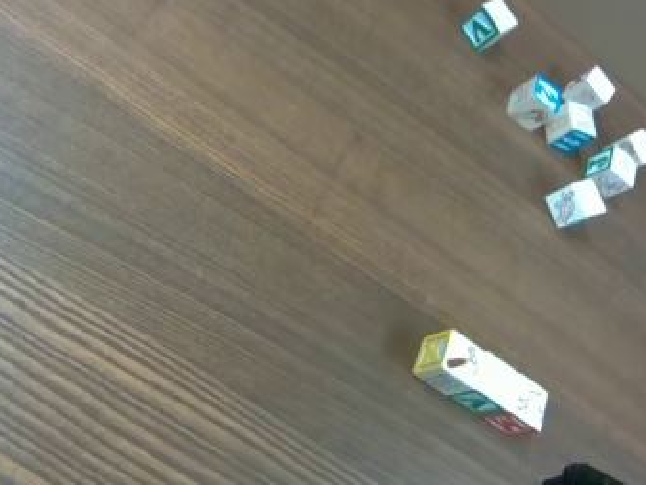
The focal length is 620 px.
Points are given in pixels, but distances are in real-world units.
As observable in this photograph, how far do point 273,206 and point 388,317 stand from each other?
109mm

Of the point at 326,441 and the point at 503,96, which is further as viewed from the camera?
the point at 503,96

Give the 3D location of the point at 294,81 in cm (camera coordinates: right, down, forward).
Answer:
(-2.2, -11.6, 45.8)

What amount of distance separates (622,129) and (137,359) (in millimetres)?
555

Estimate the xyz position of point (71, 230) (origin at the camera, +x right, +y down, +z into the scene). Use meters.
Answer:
(-0.139, -0.006, 0.333)

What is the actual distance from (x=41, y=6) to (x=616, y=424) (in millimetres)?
516

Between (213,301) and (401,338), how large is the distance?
0.451 feet

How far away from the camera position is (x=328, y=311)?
40.4cm

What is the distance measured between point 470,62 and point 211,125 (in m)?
0.276

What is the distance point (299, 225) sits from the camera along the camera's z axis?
416mm

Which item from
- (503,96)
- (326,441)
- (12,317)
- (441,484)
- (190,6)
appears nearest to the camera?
(12,317)

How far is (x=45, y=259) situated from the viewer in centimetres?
32.0

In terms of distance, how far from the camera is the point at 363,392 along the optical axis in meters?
0.397

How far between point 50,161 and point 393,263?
0.777 feet

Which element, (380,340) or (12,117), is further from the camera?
(380,340)

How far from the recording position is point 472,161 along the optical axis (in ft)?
1.741

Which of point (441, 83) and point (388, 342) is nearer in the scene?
point (388, 342)

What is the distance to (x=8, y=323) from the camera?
30.0 centimetres

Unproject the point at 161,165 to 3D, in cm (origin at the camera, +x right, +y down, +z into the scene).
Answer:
(-9.9, -4.7, 37.7)

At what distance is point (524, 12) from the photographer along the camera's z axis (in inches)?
25.64

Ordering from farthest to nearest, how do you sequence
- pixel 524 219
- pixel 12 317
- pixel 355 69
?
pixel 524 219, pixel 355 69, pixel 12 317

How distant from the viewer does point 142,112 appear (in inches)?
15.10

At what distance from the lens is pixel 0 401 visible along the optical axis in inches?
11.24
